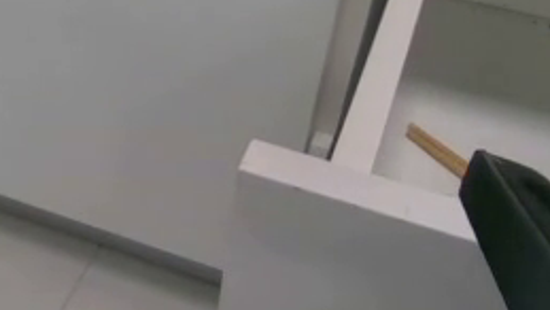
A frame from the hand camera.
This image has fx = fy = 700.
Q: 10 cm — is the drawer seen at (483, 308) closer than that to the camera?
A: Nope.
Q: Is the spot at (311, 85) at less than 100 cm from the camera?
A: Yep.
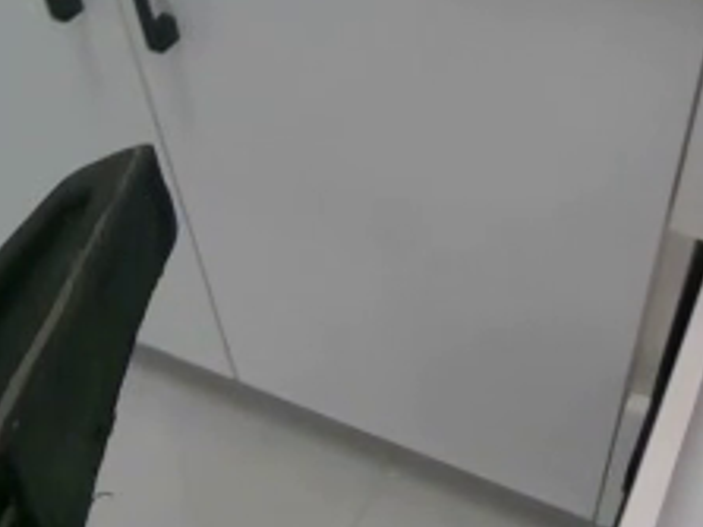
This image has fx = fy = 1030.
Q: 71 cm — is the spot at (496, 478) closer than that to the camera?
A: Nope.
Q: Is the spot at (209, 137) at less than 50 cm from the camera?
A: Nope.
